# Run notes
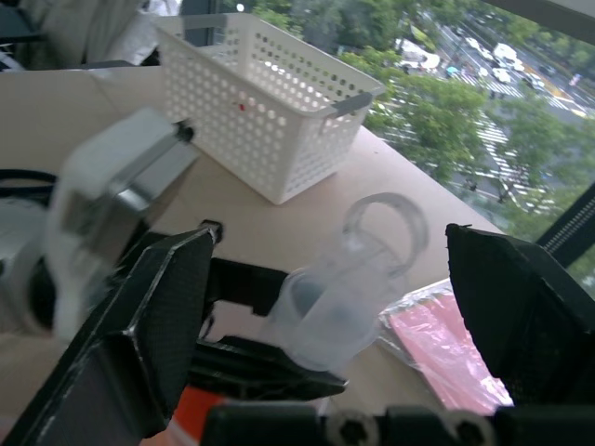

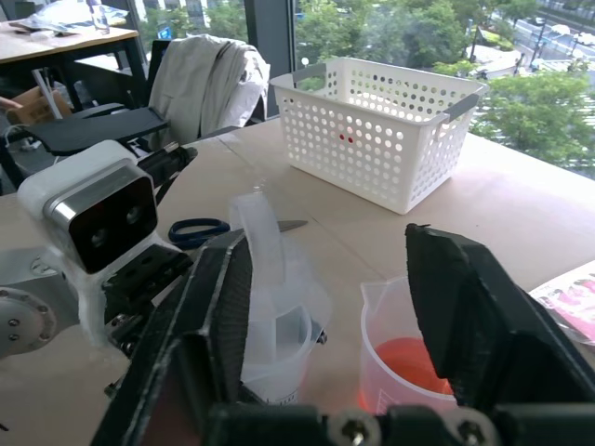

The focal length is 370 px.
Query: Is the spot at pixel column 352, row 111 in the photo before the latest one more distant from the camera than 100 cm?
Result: No.
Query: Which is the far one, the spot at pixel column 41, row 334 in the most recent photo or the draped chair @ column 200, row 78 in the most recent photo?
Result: The draped chair @ column 200, row 78 in the most recent photo.
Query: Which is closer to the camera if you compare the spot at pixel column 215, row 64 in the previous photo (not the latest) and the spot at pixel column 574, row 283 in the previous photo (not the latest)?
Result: The spot at pixel column 574, row 283 in the previous photo (not the latest).
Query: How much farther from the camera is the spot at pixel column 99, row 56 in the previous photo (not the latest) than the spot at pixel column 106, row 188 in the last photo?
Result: 75.4 cm.
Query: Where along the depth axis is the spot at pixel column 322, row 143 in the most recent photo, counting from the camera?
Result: 55.2 cm.
